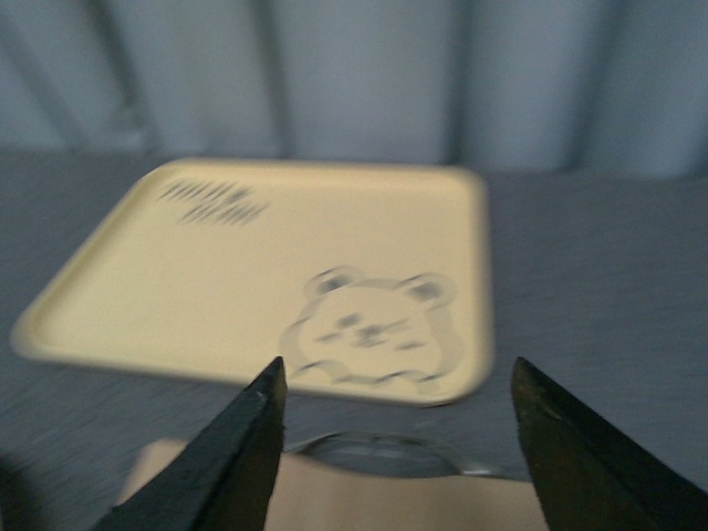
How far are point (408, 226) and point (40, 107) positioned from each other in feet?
1.35

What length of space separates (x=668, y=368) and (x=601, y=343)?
0.149ft

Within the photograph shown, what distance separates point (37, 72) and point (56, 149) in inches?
3.53

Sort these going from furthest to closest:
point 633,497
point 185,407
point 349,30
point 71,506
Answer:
point 349,30 → point 185,407 → point 71,506 → point 633,497

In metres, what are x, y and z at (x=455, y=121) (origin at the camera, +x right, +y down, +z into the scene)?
(0.099, -0.147, 0.432)

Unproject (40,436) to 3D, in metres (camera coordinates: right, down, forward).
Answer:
(-0.207, 0.109, 0.287)

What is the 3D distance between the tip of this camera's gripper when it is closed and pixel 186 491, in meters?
0.05

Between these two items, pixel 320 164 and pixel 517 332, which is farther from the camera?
pixel 320 164

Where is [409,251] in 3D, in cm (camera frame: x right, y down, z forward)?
(5.0, -1.7, 40.2)

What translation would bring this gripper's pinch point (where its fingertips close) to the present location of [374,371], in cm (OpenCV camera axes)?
(0.7, 5.1, 22.0)

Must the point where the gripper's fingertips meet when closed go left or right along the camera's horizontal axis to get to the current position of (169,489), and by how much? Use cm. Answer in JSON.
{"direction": "left", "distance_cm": 3.4}

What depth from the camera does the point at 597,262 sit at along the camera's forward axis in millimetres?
412

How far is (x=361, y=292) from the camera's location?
1.235 ft

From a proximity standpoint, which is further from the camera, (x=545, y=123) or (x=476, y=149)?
(x=476, y=149)

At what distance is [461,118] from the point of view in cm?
43.5

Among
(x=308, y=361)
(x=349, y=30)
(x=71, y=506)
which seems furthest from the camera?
(x=349, y=30)

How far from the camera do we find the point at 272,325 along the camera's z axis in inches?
14.13

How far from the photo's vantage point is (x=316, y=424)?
0.29 meters

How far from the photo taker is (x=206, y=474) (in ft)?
0.21

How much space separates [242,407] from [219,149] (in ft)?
1.42

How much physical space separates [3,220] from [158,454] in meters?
0.35

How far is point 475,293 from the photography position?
0.36 metres

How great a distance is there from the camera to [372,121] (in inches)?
16.54

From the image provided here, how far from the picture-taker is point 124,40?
399 mm

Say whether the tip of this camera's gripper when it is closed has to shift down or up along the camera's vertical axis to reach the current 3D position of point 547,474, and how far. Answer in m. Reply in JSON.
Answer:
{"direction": "down", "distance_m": 0.017}

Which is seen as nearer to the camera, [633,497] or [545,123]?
[633,497]

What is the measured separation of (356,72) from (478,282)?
214 millimetres
